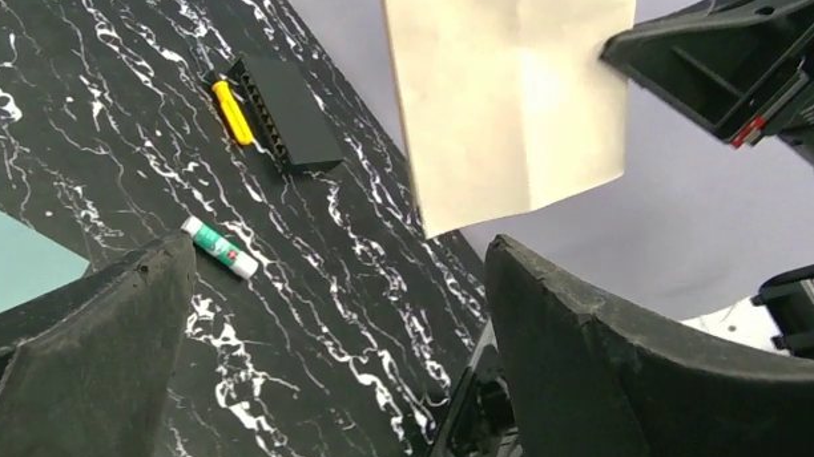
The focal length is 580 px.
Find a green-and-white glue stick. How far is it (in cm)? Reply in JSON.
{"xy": [209, 239], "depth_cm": 54.4}
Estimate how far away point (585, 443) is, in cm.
8.9
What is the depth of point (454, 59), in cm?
28.5
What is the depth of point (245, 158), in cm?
66.5
